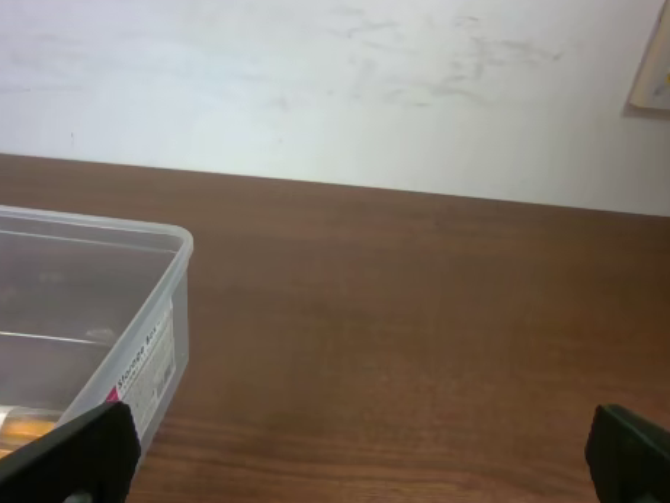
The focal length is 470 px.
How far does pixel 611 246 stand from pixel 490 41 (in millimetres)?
278

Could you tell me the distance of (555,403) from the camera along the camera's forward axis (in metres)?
0.326

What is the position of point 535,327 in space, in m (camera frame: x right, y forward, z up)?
(0.173, 0.398, -0.066)

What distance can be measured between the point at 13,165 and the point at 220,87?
278mm

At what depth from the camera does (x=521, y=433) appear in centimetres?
30.2

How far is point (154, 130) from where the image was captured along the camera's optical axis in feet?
1.995

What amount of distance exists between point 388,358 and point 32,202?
1.391 feet

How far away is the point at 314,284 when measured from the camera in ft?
1.414

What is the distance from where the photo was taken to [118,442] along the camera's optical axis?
0.297 feet

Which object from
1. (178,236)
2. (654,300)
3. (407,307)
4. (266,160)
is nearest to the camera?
(178,236)

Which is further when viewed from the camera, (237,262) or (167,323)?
(237,262)

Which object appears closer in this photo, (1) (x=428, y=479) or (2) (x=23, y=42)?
(1) (x=428, y=479)

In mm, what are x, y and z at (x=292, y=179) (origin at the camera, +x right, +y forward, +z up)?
(-55, 633, 96)

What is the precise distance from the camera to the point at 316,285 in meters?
0.429

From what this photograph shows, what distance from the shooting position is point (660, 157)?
592mm

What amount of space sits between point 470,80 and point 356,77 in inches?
5.36

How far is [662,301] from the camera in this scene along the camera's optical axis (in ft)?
1.462

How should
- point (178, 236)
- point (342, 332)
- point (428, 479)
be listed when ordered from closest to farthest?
1. point (428, 479)
2. point (178, 236)
3. point (342, 332)

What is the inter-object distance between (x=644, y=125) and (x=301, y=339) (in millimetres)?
518

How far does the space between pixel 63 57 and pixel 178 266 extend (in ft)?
1.471

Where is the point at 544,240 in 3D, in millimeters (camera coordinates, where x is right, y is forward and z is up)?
(245, 539, 13)

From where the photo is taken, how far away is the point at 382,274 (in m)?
0.453

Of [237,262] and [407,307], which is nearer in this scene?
[407,307]
